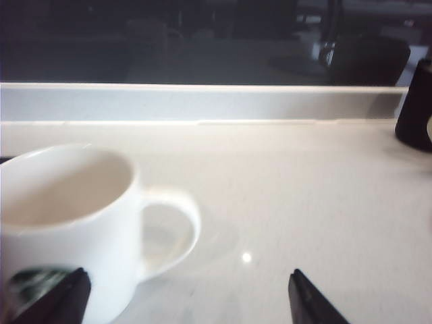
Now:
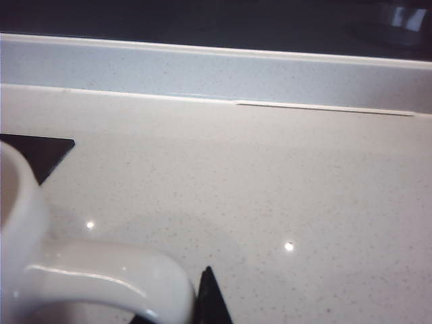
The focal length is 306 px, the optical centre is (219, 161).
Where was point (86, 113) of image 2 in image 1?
[89, 138]
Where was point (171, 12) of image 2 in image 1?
[146, 63]
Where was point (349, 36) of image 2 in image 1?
[268, 73]
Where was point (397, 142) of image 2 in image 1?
[305, 139]
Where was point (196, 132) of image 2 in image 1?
[174, 144]
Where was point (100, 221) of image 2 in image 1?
hidden
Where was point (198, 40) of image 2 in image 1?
[167, 80]
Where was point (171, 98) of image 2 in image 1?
[149, 123]
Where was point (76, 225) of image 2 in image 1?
hidden
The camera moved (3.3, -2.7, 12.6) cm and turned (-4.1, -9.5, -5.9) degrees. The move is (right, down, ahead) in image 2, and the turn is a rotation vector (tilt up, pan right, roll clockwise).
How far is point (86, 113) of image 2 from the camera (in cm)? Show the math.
In image 1: (89, 138)
Lens distortion: small
Without the rotation = (89, 138) rotated by (4.1, 9.5, 5.9) degrees = (148, 107)
Parallax in x = 148 - 86 = 62 px
Pixels from centre = 148 - 219 = -71 px
Depth = (focal length * move right - pixels from centre * move ahead) / parallax = (306 * 3.3 - (-71) * 12.6) / 62 = (1009.8 - (-894.6)) / 62 = 1904.4 / 62 = 30.7 cm
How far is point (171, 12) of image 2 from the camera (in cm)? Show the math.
In image 1: (146, 63)
Lens distortion: small
Without the rotation = (146, 63) rotated by (4.1, 9.5, 5.9) degrees = (208, 36)
Parallax in x = 208 - 171 = 37 px
Pixels from centre = 208 - 219 = -11 px
Depth = (focal length * move right - pixels from centre * move ahead) / parallax = (306 * 3.3 - (-11) * 12.6) / 37 = (1009.8 - (-138.6)) / 37 = 1148.4 / 37 = 31.0 cm
